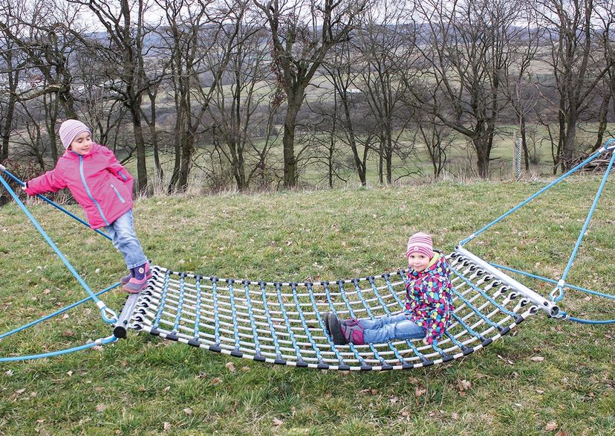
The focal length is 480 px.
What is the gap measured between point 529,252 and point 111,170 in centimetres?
496

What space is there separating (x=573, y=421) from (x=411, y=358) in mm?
1116

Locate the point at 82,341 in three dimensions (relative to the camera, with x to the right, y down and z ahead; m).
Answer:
(-2.02, 1.10, 4.32)

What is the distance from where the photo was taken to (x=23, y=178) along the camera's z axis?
1470 cm

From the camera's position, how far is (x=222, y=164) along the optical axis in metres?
21.8

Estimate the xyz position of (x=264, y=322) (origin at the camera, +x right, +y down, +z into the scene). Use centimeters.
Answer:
(-40, 99, 455)

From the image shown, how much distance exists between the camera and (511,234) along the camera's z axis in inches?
266

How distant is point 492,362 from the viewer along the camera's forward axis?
383 cm

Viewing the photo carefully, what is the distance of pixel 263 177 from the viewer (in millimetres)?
21484

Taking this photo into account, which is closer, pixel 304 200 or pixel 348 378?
pixel 348 378

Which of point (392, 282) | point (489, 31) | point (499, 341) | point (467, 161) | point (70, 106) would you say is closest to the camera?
point (499, 341)

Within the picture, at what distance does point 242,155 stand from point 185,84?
442 centimetres

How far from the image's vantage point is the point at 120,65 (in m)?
15.6

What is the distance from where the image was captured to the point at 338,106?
77.2ft

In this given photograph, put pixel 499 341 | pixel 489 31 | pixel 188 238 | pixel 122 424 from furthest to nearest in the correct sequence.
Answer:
1. pixel 489 31
2. pixel 188 238
3. pixel 499 341
4. pixel 122 424

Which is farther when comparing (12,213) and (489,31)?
(489,31)

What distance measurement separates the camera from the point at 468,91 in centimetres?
2064

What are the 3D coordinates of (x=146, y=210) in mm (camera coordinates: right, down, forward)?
(-2930, -142, 8758)

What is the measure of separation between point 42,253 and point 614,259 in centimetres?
732

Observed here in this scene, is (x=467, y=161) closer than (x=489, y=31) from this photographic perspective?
No

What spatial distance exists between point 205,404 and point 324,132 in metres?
19.9

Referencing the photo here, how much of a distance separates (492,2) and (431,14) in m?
2.40

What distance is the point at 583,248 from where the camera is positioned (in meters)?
6.12
